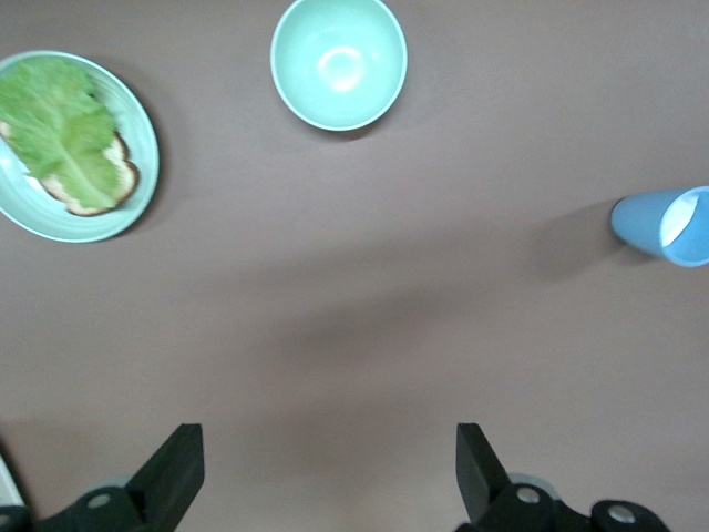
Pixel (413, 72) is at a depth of 479 millimeters.
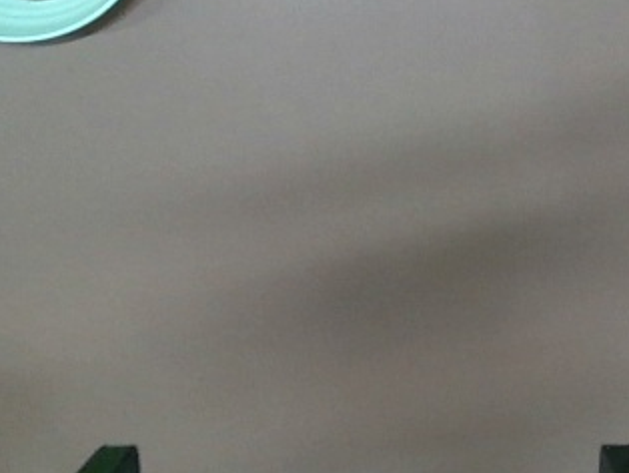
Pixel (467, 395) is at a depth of 592 millimeters.
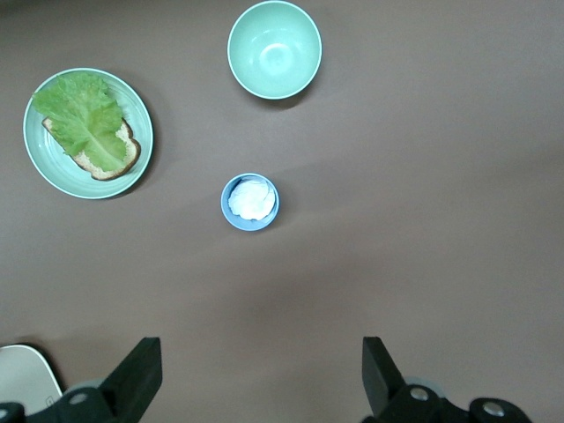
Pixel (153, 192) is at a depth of 564 millimeters.
